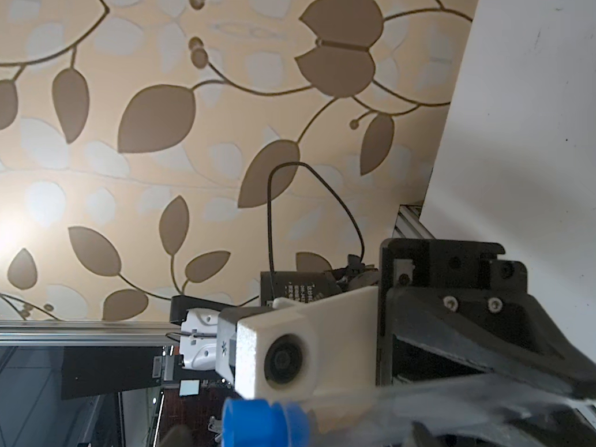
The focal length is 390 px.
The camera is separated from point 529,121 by 0.463 meters.
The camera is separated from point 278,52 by 0.628 meters.
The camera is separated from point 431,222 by 0.668 meters.
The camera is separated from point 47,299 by 0.778 meters.
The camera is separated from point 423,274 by 0.196 meters.
